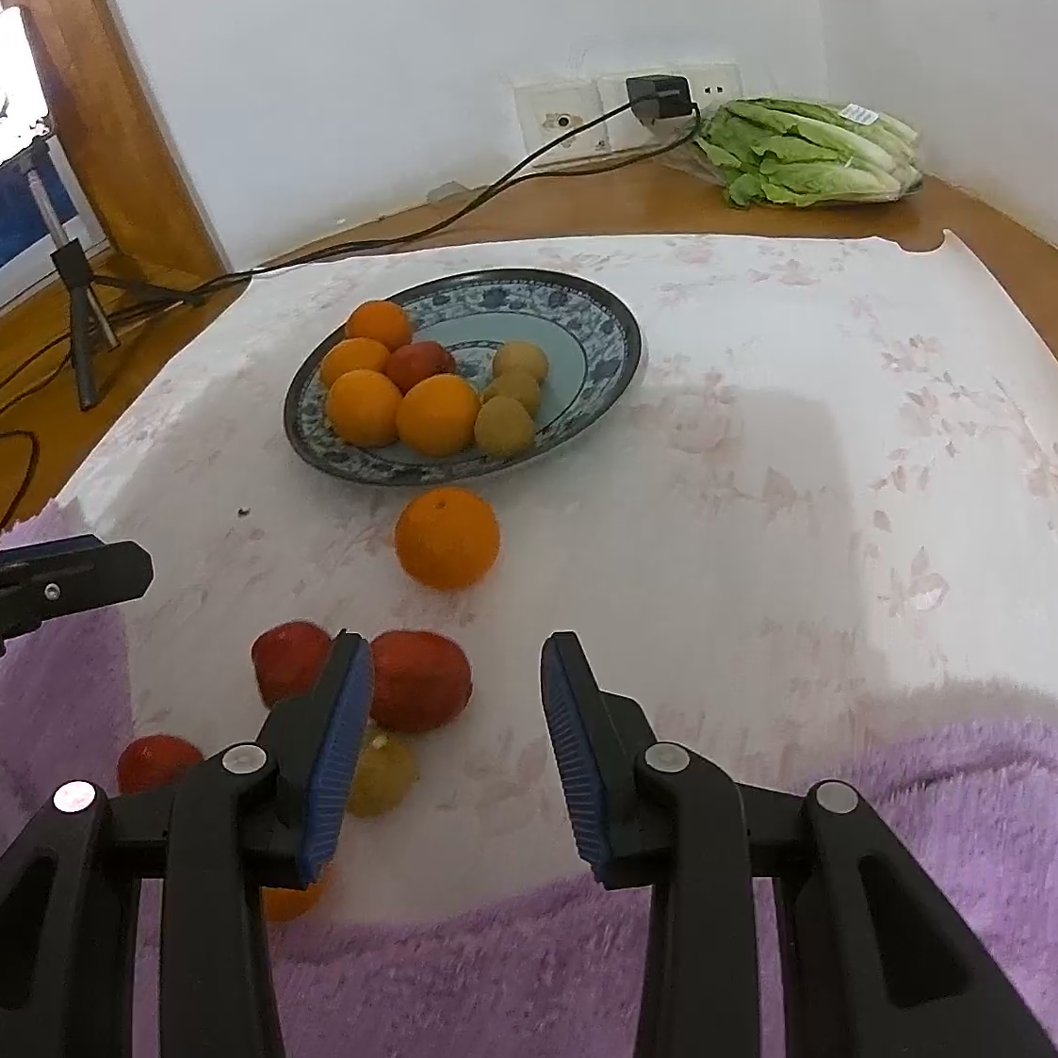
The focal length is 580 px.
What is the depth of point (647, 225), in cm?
38.7
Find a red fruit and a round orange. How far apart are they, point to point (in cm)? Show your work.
Red fruit: at (153, 762), depth ≈ 15.3 cm
Round orange: at (446, 532), depth ≈ 18.7 cm
Offset across the image ≈ 11.9 cm
Depth offset = 18.7 − 15.3 = 3.4 cm
Total distance = √(offset across the image² + depth offset²) = √(11.9² + 3.4²) = 12.4 cm
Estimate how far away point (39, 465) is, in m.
0.39
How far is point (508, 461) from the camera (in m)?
0.22
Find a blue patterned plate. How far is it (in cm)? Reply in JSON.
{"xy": [587, 333], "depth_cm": 28.0}
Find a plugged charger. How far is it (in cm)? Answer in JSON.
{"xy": [655, 99], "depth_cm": 42.7}
